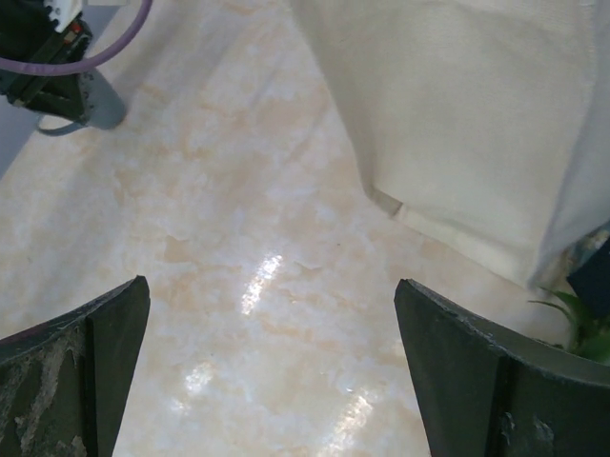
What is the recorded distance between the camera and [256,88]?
45.0 cm

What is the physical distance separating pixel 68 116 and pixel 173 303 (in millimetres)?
231

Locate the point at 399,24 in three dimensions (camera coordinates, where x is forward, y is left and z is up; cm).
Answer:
(19.7, -4.5, 9.7)

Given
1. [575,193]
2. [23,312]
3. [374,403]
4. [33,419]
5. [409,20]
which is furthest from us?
[23,312]

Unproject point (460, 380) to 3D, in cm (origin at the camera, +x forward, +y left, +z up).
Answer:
(9.9, -3.7, -3.6)

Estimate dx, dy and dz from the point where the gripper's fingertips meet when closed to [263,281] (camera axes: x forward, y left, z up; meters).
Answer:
(0.236, 0.027, -0.028)

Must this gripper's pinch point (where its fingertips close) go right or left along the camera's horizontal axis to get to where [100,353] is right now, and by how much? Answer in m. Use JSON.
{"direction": "left", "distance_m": 0.042}

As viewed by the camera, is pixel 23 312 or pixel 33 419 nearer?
pixel 33 419

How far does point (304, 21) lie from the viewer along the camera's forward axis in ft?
0.631

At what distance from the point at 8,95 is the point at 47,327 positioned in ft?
1.173

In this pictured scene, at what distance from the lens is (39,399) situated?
0.078 metres

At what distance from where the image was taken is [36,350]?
0.079m

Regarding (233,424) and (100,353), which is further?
(233,424)

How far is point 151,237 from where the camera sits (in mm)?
441

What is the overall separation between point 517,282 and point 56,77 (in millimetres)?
446

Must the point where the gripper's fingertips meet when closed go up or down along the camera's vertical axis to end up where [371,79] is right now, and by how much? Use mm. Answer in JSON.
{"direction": "up", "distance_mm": 104}

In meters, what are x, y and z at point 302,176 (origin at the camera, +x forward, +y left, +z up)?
(0.402, 0.003, 0.050)

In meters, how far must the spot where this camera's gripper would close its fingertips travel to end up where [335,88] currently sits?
0.132

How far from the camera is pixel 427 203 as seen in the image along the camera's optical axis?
0.304 metres

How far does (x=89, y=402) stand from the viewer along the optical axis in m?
0.098

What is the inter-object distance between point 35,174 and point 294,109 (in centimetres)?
37.1

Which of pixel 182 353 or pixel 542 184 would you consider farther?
pixel 182 353

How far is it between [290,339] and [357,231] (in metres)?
0.112

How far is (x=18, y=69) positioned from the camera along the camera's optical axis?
1.106 feet

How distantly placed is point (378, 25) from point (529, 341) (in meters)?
0.162

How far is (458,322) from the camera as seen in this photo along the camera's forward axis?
0.103m

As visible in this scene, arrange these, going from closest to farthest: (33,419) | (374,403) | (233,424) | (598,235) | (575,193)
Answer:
(33,419), (575,193), (598,235), (374,403), (233,424)
